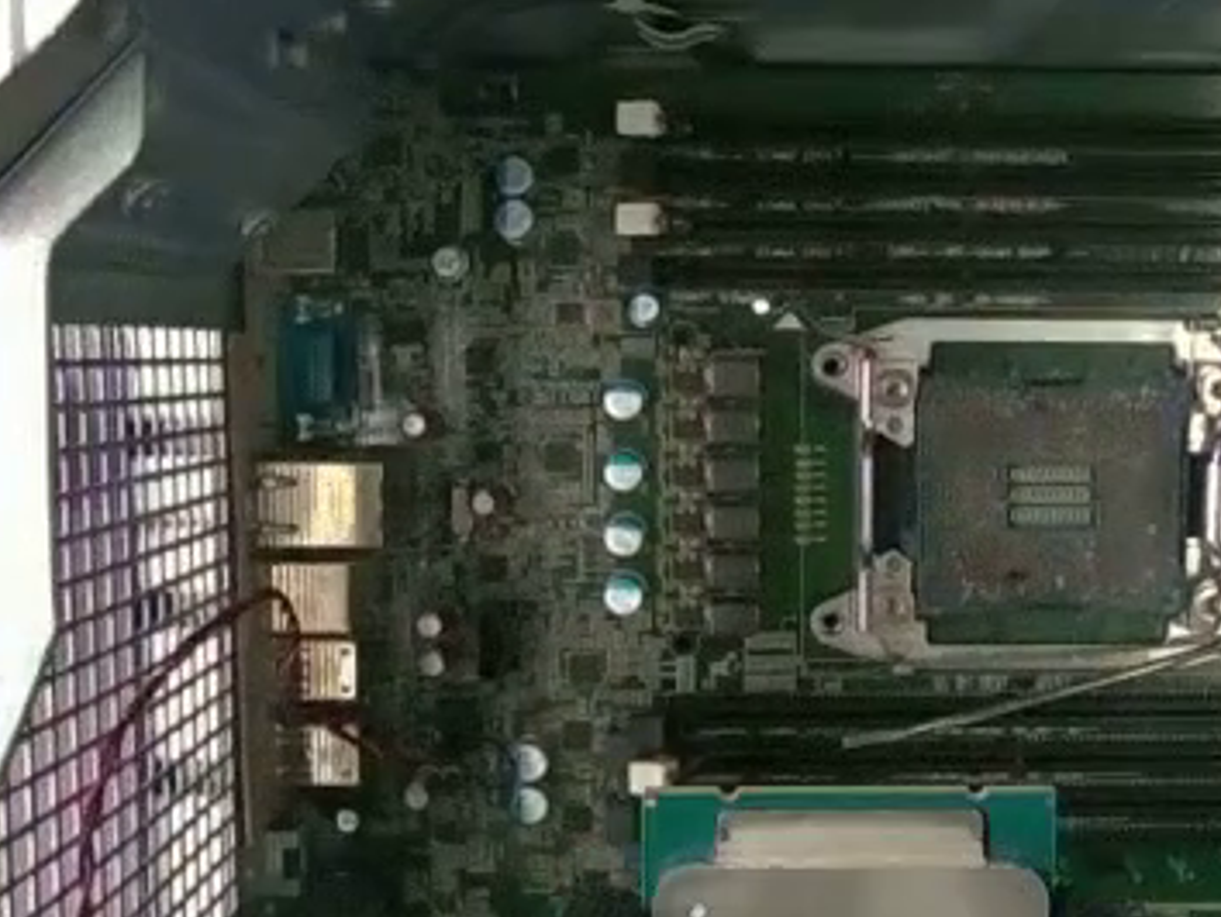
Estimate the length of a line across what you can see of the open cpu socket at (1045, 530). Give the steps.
Physical size ≈ 7.5 cm
Edge pixels: (1045, 322), (1045, 663)
Size in the image = 663 - 322 = 341 px
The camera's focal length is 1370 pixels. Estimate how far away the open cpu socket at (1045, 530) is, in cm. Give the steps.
Distance from the camera = focal length × physical size / size in the image = 1370 × 7.5 / 341 = 30.1 cm
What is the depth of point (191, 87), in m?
0.176
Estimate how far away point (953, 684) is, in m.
0.301
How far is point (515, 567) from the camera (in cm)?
29.9
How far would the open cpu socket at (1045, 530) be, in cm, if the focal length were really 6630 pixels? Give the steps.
Distance from the camera = focal length × physical size / size in the image = 6630 × 7.5 / 341 = 145.8 cm
